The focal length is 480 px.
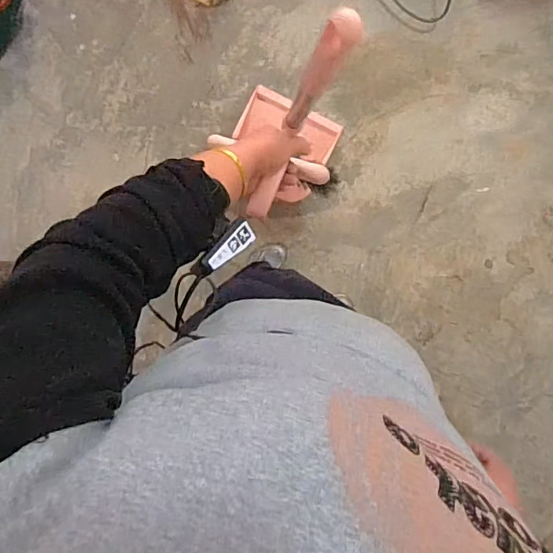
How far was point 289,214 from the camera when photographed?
1225 millimetres

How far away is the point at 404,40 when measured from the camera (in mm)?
1159

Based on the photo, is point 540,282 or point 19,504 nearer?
point 19,504

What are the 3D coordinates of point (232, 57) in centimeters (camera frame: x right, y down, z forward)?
(-11.6, -58.0, 117.4)

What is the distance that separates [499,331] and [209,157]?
1108 mm

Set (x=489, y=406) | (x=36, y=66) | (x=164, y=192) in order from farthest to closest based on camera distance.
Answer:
(x=489, y=406) → (x=36, y=66) → (x=164, y=192)

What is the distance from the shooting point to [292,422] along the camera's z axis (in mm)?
212

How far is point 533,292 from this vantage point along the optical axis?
1.28 m

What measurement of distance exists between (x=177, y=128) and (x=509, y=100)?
0.89m

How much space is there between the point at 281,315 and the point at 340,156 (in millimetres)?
839

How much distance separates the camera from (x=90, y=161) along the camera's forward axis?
120.1 centimetres

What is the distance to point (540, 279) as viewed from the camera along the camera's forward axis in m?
1.27

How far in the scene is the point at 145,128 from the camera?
1194 mm

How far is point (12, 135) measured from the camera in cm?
118.8

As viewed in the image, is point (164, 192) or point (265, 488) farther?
point (164, 192)

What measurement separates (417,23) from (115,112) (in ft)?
2.69

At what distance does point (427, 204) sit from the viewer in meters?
1.26

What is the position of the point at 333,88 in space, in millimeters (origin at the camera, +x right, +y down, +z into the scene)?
(153, -508, 1205)

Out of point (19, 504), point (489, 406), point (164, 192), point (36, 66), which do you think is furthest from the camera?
point (489, 406)

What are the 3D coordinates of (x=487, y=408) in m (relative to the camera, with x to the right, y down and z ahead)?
(0.568, 0.339, 1.344)

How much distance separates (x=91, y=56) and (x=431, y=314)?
1125 millimetres

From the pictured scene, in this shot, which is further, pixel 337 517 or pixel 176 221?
pixel 176 221

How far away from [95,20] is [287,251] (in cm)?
77.9
